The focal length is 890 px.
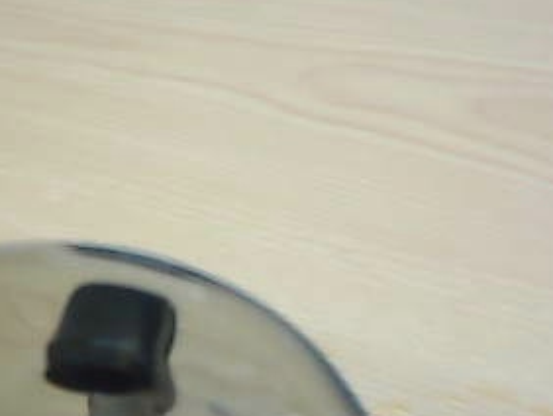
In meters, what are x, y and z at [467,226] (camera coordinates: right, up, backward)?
(0.058, -0.006, -0.285)

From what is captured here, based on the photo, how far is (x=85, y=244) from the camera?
0.286m

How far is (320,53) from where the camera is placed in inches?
14.78

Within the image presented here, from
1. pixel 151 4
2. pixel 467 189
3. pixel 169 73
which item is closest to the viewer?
pixel 467 189

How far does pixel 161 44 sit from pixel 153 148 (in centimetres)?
8.0

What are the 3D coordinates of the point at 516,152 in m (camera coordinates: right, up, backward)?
(0.079, 0.018, -0.315)

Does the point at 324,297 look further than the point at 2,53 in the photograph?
No

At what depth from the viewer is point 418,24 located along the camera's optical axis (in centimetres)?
39.0

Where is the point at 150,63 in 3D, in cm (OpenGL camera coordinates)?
(-5.3, 6.0, -37.8)

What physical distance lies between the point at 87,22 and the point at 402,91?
6.04 inches

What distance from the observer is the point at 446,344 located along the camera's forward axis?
24.6 cm

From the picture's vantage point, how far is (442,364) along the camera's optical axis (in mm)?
240

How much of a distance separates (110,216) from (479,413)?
13.5 centimetres

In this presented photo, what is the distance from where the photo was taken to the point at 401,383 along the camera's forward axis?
0.235 m

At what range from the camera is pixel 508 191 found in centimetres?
29.8

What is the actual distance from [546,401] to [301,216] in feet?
0.318

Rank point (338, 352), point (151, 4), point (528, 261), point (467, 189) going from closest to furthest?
point (338, 352)
point (528, 261)
point (467, 189)
point (151, 4)

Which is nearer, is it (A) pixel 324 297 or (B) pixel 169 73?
(A) pixel 324 297

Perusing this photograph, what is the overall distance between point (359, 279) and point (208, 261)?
46mm

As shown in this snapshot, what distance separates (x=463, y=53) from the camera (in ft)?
1.209

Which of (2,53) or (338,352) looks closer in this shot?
(338,352)

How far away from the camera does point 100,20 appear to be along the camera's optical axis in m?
0.414
